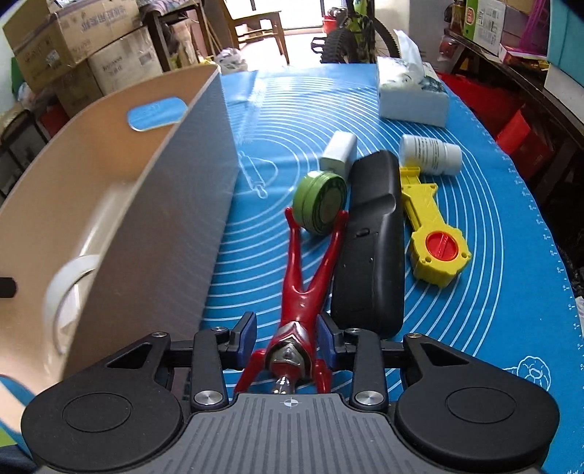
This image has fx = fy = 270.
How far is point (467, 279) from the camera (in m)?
0.183
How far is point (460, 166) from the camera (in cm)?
21.8
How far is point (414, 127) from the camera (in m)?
0.295
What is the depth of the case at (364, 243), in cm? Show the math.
Physical size: about 4.4 cm
Opposite edges: (342, 242), (404, 245)
Size in the image = sqrt((404 - 342)^2 + (245 - 242)^2) = 62 px
Distance from the camera = focal length * physical size / size in the image = 270 * 4.4 / 62 = 19.2 cm
